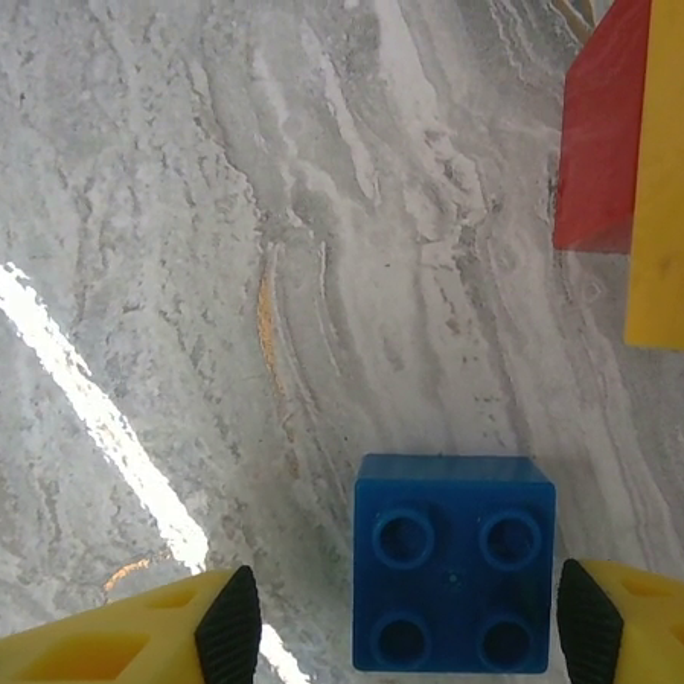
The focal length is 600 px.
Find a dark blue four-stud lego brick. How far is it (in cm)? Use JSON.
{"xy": [453, 565], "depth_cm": 9.3}
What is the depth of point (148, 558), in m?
0.112
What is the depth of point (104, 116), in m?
0.106
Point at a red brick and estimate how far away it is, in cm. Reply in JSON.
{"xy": [597, 137], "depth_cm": 8.6}
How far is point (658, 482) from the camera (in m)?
0.111
